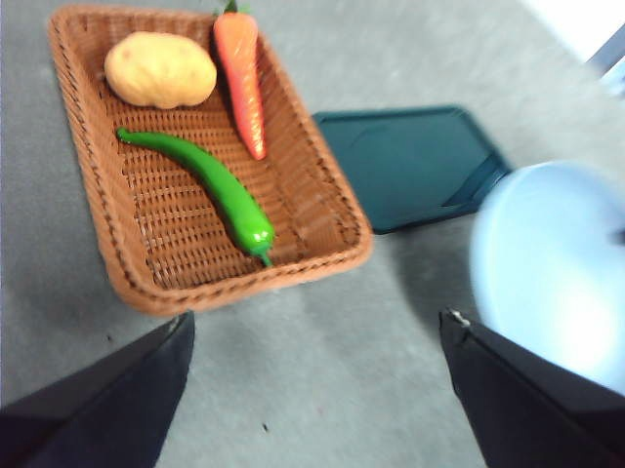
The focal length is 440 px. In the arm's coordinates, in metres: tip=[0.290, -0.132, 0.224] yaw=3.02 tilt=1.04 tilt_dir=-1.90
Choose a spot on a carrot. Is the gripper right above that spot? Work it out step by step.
Carrot: pixel (242, 82)
Going straight down, the gripper lands at: (214, 456)
Offset right in the image ~ -0.026 m, ignoring height (the point only appears right of the landing spot because of the viewpoint)
Offset up in the image ~ 0.301 m
Image right, in the arm's axes = (cos(yaw), sin(yaw)) = (cos(3.02), sin(3.02)) = (-0.993, 0.121)
Image up, in the arm's axes = (-sin(yaw), cos(yaw)) = (-0.121, -0.993)
Move = offset right * image right + offset up * image up = -0.026 * (-0.993, 0.121) + 0.301 * (-0.121, -0.993) = (-0.011, -0.302) m
Target = tip + move = (0.290, -0.132) + (-0.011, -0.302) = (0.279, -0.434) m
Distance to move = sqrt((-0.011)**2 + (-0.302)**2) = 0.302 m
Lined up (within 0.02 m)? 0.302 >= 0.02, so no
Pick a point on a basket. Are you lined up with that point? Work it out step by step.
Basket: pixel (108, 224)
Going straight down, the gripper lands at: (214, 456)
Offset right in the image ~ -0.093 m
Offset up in the image ~ 0.119 m
Image right, in the arm's axes = (cos(yaw), sin(yaw)) = (cos(3.02), sin(3.02)) = (-0.993, 0.121)
Image up, in the arm's axes = (-sin(yaw), cos(yaw)) = (-0.121, -0.993)
Move = offset right * image right + offset up * image up = -0.093 * (-0.993, 0.121) + 0.119 * (-0.121, -0.993) = (0.078, -0.129) m
Target = tip + move = (0.290, -0.132) + (0.078, -0.129) = (0.368, -0.261) m
Distance to move = sqrt(0.078**2 + (-0.129)**2) = 0.151 m
Lined up (within 0.02 m)? 0.151 >= 0.02, so no
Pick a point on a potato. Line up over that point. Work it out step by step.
Potato: pixel (158, 68)
Going straight down, the gripper lands at: (214, 456)
Offset right in the image ~ -0.095 m
Offset up in the image ~ 0.274 m
Image right, in the arm's axes = (cos(yaw), sin(yaw)) = (cos(3.02), sin(3.02)) = (-0.993, 0.121)
Image up, in the arm's axes = (-sin(yaw), cos(yaw)) = (-0.121, -0.993)
Move = offset right * image right + offset up * image up = -0.095 * (-0.993, 0.121) + 0.274 * (-0.121, -0.993) = (0.061, -0.284) m
Target = tip + move = (0.290, -0.132) + (0.061, -0.284) = (0.351, -0.416) m
Distance to move = sqrt(0.061**2 + (-0.284)**2) = 0.290 m
Lined up to begin with (within 0.02 m)? 0.290 >= 0.02, so no
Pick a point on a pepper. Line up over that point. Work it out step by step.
Pepper: pixel (210, 181)
Going straight down, the gripper lands at: (214, 456)
Offset right in the image ~ -0.037 m
Offset up in the image ~ 0.193 m
Image right, in the arm's axes = (cos(yaw), sin(yaw)) = (cos(3.02), sin(3.02)) = (-0.993, 0.121)
Image up, in the arm's axes = (-sin(yaw), cos(yaw)) = (-0.121, -0.993)
Move = offset right * image right + offset up * image up = -0.037 * (-0.993, 0.121) + 0.193 * (-0.121, -0.993) = (0.013, -0.196) m
Target = tip + move = (0.290, -0.132) + (0.013, -0.196) = (0.303, -0.328) m
Distance to move = sqrt(0.013**2 + (-0.196)**2) = 0.196 m
Lined up to begin with (within 0.02 m)? 0.196 >= 0.02, so no
